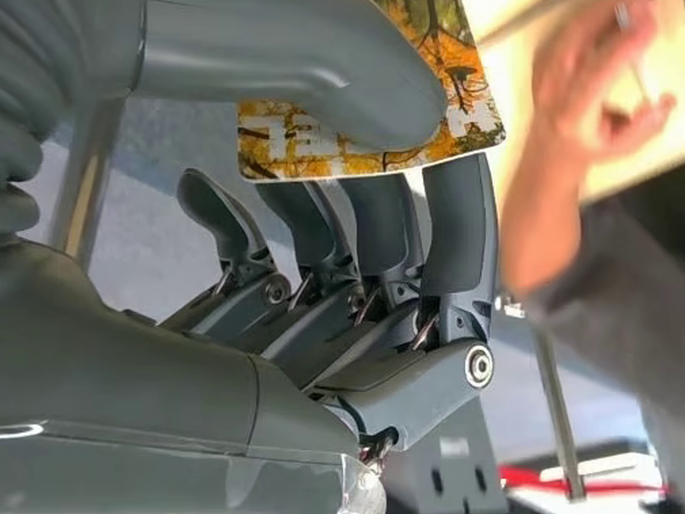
**Question:** Estimate the camera's range to the surface at [627, 346].
Options: 21.8 cm | 47.8 cm | 32.3 cm
**Answer:** 47.8 cm

**Question:** Tell me the distance between the camera and the surface at [638, 349].
Options: 30.2 cm | 47.3 cm
**Answer:** 47.3 cm

**Question:** I'd like the distance from the camera to the surface at [578, 73].
Options: 2.9 cm | 6.3 cm | 13.7 cm | 29.8 cm
**Answer:** 29.8 cm

**Question:** How far is the surface at [560, 209] from me, looking through this camera?
Options: 25.8 cm | 43.2 cm
**Answer:** 43.2 cm

